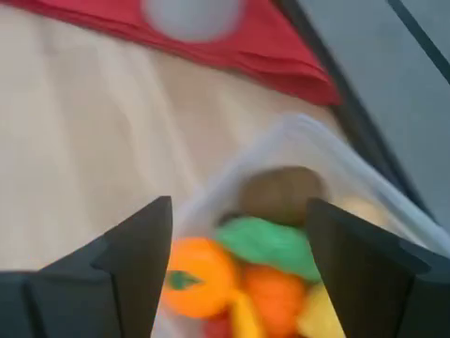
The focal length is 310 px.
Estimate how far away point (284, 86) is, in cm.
29.1
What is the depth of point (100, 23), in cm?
29.4
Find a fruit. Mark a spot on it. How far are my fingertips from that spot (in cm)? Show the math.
Where the fingertips would meet: at (237, 218), depth ≈ 10.9 cm
Fruit: at (201, 280), depth ≈ 19.0 cm
Ahead = object depth - fingertip depth = 19.0 - 10.9 = 8.1 cm
Right of the fingertips ≈ -1.5 cm
Down from the fingertips ≈ 5.3 cm
Total distance = sqrt(ahead^2 + right^2 + down^2) = sqrt(8.1^2 + (-1.5)^2 + 5.3^2) = 9.8 cm
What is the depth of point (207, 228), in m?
0.25
